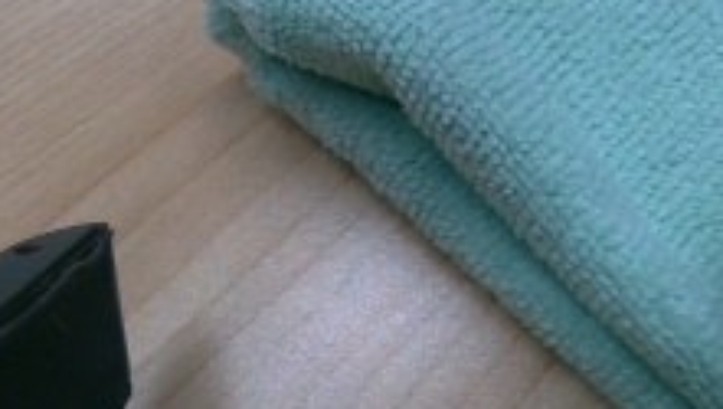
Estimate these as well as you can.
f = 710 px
What is the distance between the camera and the point at [518, 256] in cm?
Answer:
10.4 cm.
What depth does the camera see the cloth at [688, 103] at in cm?
Answer:
9.6 cm.
Going by depth from the camera, is the point at [518, 214] the nearer one relative to the point at [246, 112]? Yes or no?
Answer:
Yes.
Need depth of the point at [299, 325] from the camera. I need it in cm.
Answer:
11.0 cm.
How far does the camera sit from the point at [642, 17] in cm?
Answer:
10.0 cm.
Kindly provide the distance between the point at [642, 17] and the cloth at [688, 103]. I need it in cm.
Answer:
1.4 cm.
Distance of the point at [623, 407] relative to the point at [518, 256] in cm?
Answer:
2.7 cm.
Give me the depth of the point at [623, 407]. I need it in cm.
Answer:
9.9 cm.
